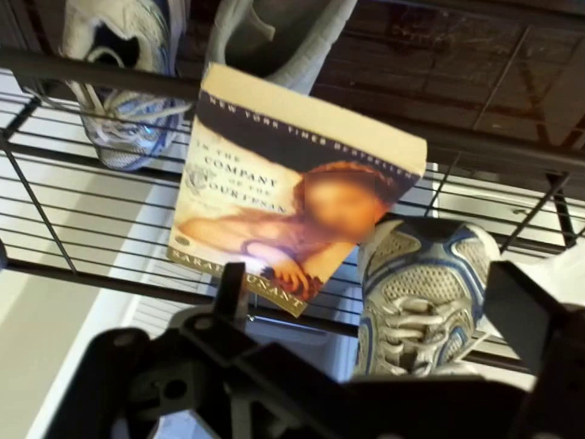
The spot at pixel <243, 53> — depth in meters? Approximately 0.389 m.
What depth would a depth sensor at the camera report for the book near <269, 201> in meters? Estimated at 0.293 m.
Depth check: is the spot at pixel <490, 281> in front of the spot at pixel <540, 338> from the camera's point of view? no
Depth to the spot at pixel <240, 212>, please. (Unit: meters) The camera is 0.308 m from the spot at pixel <240, 212>.
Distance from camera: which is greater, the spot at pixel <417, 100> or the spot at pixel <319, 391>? The spot at pixel <417, 100> is further.
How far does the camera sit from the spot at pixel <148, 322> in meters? About 1.525 m from the camera.
